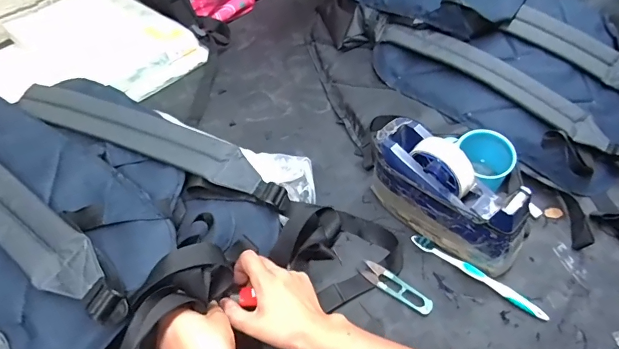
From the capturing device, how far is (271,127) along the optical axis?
677mm

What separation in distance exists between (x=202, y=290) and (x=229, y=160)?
0.573 ft

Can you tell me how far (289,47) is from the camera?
810 millimetres

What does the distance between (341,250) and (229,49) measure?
1.665 feet

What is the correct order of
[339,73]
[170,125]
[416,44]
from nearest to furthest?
[170,125] → [416,44] → [339,73]

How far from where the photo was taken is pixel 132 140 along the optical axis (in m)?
0.518

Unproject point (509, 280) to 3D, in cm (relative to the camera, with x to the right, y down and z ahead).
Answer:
(24.6, 13.1, 46.2)

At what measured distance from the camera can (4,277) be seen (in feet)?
1.393

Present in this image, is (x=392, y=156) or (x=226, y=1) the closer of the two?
(x=392, y=156)

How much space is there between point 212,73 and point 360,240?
44.9 centimetres

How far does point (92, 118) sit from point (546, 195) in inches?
24.13

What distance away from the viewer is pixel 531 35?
1.982 ft

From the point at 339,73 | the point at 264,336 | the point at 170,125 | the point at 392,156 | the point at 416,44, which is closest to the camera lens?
the point at 264,336

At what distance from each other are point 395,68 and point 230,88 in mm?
302

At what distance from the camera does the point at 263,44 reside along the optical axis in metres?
0.827

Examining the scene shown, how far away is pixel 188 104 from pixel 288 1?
357 millimetres

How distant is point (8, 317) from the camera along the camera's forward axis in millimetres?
405

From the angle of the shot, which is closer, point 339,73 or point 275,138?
point 275,138

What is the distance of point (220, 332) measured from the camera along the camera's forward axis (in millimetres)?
374

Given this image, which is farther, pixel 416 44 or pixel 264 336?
pixel 416 44

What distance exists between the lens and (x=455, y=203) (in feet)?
1.457

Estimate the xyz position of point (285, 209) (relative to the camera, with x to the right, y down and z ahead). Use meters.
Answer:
(-0.029, 0.045, 0.513)

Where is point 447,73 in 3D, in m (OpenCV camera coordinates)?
(0.220, -0.161, 0.613)
